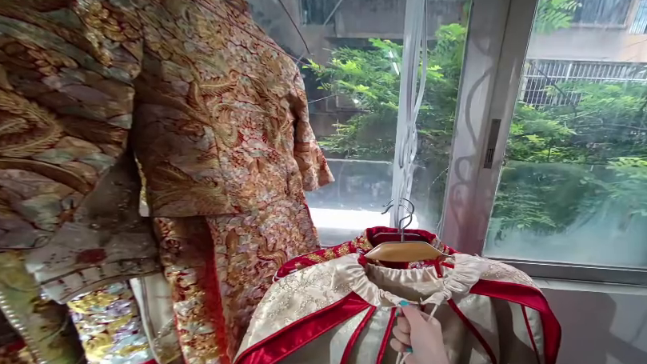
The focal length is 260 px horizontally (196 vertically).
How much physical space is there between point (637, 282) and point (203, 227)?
1495mm

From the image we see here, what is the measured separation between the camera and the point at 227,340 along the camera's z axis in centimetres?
55.9

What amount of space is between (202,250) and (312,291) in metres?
0.216

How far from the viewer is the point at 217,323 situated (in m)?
0.548

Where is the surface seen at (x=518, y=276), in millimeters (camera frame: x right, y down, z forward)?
(309, 202, 326)

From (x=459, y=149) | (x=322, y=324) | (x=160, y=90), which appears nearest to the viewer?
(x=322, y=324)

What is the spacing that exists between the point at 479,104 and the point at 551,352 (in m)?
0.766

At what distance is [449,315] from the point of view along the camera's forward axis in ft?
1.154

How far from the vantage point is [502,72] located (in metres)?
0.605

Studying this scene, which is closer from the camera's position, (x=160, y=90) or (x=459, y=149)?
(x=160, y=90)

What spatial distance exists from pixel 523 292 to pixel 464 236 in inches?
18.75

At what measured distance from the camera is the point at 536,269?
985mm

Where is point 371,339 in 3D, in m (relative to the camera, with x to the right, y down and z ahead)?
(0.071, 0.326, 0.369)

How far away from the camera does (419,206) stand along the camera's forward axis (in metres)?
0.817

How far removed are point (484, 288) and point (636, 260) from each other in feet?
3.248

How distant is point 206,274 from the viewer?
52.5 centimetres

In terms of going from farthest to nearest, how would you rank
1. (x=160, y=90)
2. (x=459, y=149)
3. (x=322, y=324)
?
(x=459, y=149), (x=160, y=90), (x=322, y=324)

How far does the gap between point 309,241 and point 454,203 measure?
0.476m

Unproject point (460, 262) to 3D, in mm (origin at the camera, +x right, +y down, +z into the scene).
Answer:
(216, 172, 359)

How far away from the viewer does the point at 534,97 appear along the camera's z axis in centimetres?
530.0

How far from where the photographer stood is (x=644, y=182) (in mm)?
1332

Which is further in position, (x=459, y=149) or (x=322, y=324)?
(x=459, y=149)
